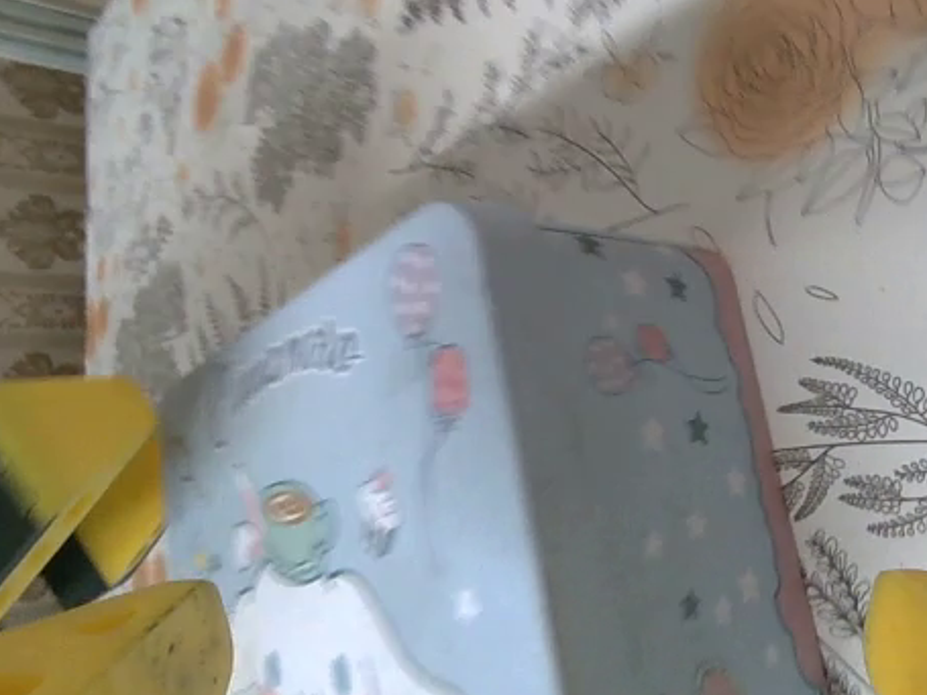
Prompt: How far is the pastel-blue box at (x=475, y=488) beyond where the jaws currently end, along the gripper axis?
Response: Around 37 millimetres forward.

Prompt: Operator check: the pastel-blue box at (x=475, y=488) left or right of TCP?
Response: Left, no doubt.

